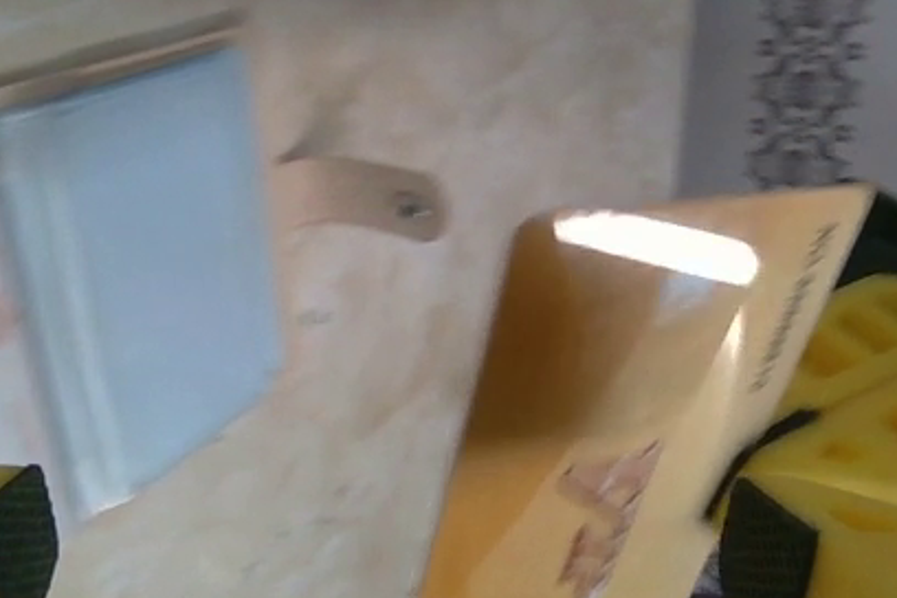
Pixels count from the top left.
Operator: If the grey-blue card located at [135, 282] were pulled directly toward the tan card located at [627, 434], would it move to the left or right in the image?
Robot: Right
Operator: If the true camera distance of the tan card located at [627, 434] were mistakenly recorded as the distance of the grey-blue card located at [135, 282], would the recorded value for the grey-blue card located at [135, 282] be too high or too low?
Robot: Too low
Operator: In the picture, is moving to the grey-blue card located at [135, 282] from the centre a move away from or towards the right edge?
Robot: Away from
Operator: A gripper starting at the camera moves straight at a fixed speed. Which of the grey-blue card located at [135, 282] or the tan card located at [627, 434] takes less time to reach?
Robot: The tan card
